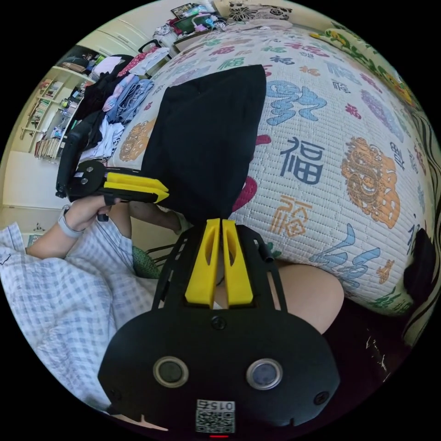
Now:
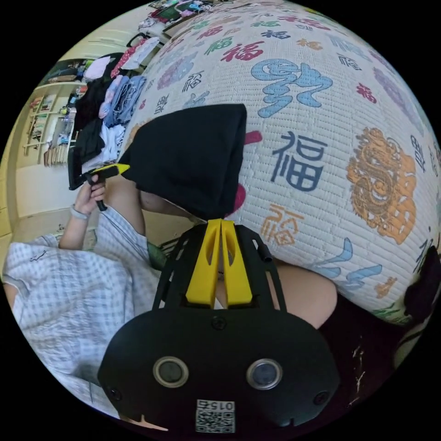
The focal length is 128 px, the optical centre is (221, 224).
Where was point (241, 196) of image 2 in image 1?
[253, 189]
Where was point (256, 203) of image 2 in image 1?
[267, 195]
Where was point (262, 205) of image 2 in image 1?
[273, 196]
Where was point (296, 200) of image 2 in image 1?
[304, 191]
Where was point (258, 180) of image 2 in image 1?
[269, 175]
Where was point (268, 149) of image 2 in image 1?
[276, 150]
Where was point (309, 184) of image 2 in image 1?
[313, 179]
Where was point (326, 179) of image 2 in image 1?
[326, 175]
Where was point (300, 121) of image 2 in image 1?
[302, 130]
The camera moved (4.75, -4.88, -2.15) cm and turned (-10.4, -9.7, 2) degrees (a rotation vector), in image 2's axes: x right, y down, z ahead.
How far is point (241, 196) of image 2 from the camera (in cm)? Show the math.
In image 1: (253, 189)
Lens distortion: small
With the camera's turn undone = (253, 189) rotated by (10.4, 9.7, -2) degrees = (279, 158)
Shift in x = 279 - 241 = 38 px
Pixels from centre = 279 - 221 = 58 px
Depth = (focal length * move right - pixels from centre * move ahead) / shift = (128 * 4.75 - 58 * (-2.15)) / 38 = (608 - (-124.7)) / 38 = 732.7 / 38 = 19.3 cm
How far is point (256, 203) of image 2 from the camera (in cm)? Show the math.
In image 1: (267, 195)
Lens distortion: small
With the camera's turn undone = (267, 195) rotated by (10.4, 9.7, -2) degrees = (296, 163)
Shift in x = 296 - 256 = 40 px
Pixels from centre = 296 - 221 = 75 px
Depth = (focal length * move right - pixels from centre * move ahead) / shift = (128 * 4.75 - 75 * (-2.15)) / 40 = (608 - (-161.25)) / 40 = 769.25 / 40 = 19.2 cm
